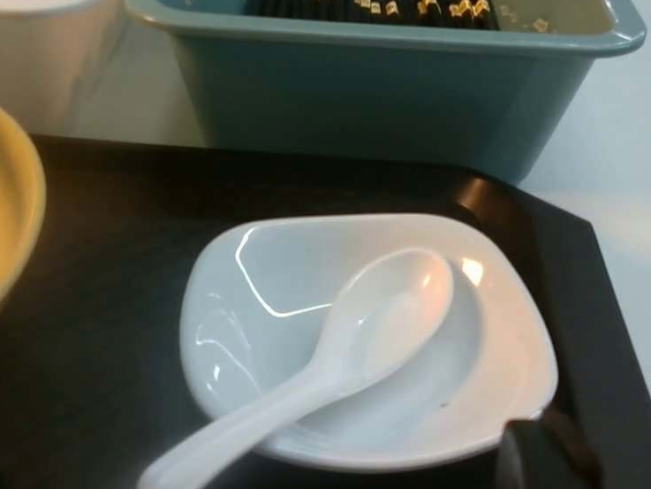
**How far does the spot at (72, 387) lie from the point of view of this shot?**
29.5 centimetres

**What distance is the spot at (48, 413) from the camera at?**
28.5 centimetres

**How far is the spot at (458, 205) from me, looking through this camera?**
39.4 centimetres

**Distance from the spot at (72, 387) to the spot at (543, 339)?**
17.2 centimetres

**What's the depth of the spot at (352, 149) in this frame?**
41.3 centimetres

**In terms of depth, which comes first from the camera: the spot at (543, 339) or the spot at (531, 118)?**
the spot at (543, 339)

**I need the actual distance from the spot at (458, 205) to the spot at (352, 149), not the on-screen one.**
6.2 centimetres

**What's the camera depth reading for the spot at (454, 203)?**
39.5 centimetres

